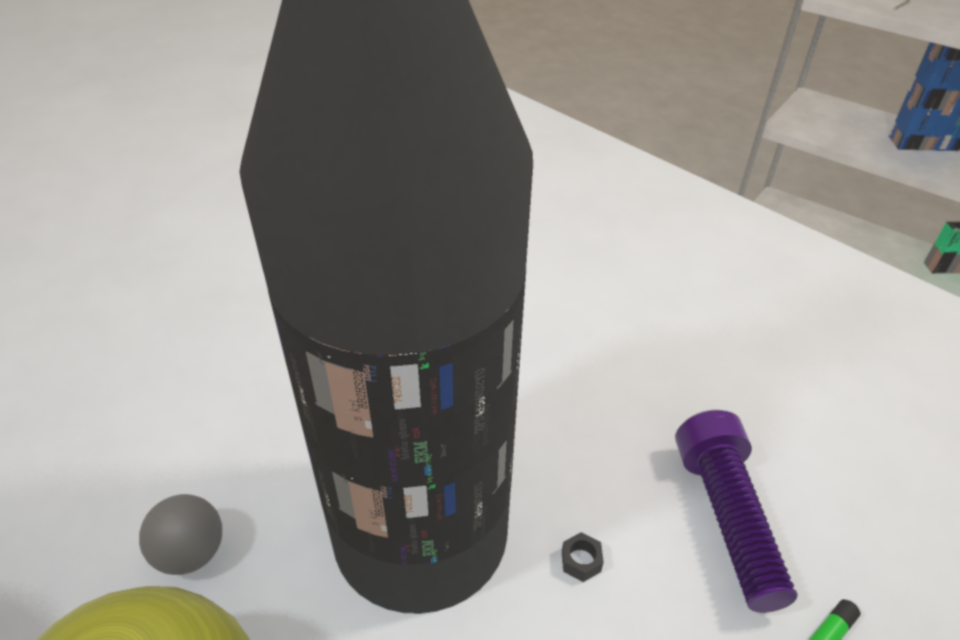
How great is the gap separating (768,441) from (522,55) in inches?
82.87

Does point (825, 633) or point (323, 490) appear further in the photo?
point (825, 633)

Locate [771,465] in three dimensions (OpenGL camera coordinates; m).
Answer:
(0.137, -0.068, -0.350)

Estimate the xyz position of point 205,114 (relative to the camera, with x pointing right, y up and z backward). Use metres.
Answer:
(-0.215, 0.161, -0.582)

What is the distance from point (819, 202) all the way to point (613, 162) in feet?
4.55

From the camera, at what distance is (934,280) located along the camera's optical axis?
1.21 m

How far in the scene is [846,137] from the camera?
114.0 cm

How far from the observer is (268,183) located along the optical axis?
0.565 feet

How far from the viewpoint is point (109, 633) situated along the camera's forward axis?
0.22 metres

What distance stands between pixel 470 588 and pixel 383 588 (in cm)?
3.5

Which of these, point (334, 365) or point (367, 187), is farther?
point (334, 365)

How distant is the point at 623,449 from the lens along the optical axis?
1.166 feet

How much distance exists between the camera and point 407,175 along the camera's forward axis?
0.16 meters

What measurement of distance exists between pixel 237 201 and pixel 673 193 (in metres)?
0.29

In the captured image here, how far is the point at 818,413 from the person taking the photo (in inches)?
14.66

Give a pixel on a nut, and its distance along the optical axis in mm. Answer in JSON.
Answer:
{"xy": [585, 546], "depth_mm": 314}

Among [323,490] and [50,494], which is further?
[50,494]

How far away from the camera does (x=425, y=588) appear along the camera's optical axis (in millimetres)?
282
